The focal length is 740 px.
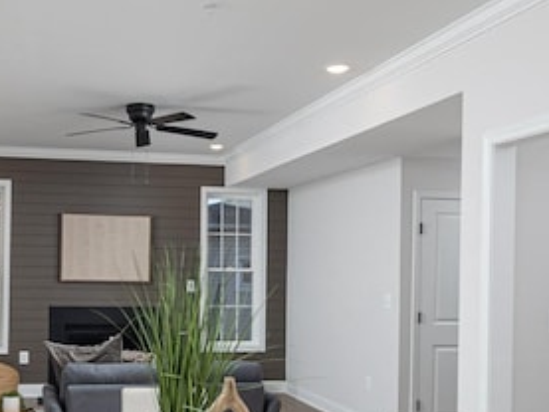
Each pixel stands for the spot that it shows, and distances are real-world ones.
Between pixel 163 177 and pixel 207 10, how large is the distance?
4614 mm

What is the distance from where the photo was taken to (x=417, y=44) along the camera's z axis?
4.38 metres

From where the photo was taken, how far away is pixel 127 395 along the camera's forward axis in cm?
281

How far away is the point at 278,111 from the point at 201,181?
2.46 m

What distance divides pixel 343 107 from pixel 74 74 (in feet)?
6.28

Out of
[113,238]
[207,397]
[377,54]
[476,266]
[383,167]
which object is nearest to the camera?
[207,397]

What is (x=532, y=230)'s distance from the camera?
398 centimetres

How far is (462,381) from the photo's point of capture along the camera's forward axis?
3.86 metres

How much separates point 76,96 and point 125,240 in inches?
111

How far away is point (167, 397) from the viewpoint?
200 cm

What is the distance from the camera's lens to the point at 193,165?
836cm

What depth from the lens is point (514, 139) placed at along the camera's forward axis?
3.64 meters

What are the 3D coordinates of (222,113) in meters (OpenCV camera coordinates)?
(-0.44, -0.75, 6.15)

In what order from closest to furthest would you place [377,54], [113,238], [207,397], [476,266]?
[207,397] < [476,266] < [377,54] < [113,238]

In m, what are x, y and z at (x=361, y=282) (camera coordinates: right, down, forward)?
(0.77, 0.70, 6.90)

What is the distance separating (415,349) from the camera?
6286 mm

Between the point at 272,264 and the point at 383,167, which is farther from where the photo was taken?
the point at 272,264

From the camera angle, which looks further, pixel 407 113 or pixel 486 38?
pixel 407 113

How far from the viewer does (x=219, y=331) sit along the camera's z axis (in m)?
2.02

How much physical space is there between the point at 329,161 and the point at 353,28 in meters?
2.48

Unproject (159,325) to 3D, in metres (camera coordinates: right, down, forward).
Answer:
(-0.32, 0.33, 2.01)

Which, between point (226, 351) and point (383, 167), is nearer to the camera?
point (226, 351)

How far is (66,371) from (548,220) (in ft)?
8.89
